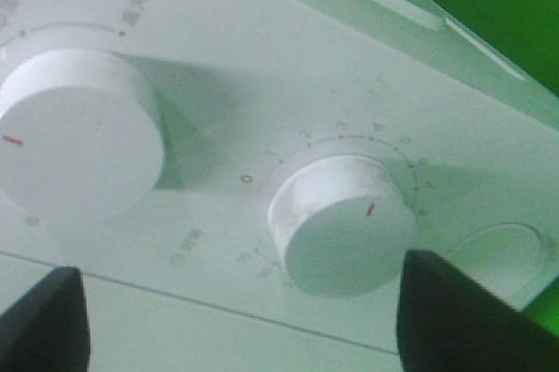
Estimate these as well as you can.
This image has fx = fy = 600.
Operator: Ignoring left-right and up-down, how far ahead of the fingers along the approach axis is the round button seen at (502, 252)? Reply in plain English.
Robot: Roughly 0.055 m ahead of the tips.
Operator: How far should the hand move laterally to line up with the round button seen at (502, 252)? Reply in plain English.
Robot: Probably 0.083 m right.
